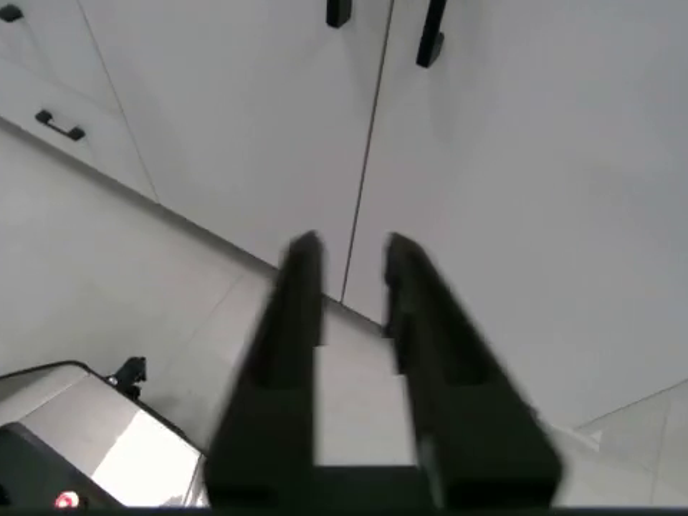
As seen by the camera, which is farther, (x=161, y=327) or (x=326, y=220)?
(x=161, y=327)

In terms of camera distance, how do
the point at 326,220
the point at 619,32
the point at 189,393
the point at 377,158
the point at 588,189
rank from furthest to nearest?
1. the point at 189,393
2. the point at 326,220
3. the point at 377,158
4. the point at 588,189
5. the point at 619,32

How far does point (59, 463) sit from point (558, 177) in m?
0.56

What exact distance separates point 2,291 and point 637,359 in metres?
1.01

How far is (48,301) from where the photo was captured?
0.84m

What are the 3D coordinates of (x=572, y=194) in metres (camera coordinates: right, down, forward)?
(0.180, -0.050, 0.377)

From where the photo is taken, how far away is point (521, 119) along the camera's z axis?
0.35 meters

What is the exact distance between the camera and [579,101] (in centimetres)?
32.1

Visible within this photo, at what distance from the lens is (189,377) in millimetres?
784

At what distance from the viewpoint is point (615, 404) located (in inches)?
21.76

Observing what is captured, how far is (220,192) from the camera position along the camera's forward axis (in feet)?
2.25

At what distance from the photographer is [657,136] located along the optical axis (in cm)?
31.2

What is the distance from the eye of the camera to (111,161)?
2.654ft

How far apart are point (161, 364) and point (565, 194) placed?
68.6 centimetres

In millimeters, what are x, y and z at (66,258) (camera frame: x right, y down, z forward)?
(-544, 2, 880)

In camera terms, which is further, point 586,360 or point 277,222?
point 277,222

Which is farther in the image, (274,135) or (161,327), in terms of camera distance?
(161,327)

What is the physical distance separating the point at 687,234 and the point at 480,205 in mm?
155

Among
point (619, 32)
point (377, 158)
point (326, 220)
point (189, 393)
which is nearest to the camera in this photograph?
point (619, 32)

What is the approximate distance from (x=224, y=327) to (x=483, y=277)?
0.50 m

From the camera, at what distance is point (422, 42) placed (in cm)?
32.6

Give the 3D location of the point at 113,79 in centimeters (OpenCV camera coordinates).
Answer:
(-31.3, -24.2, 61.2)

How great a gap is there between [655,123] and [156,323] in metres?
0.78
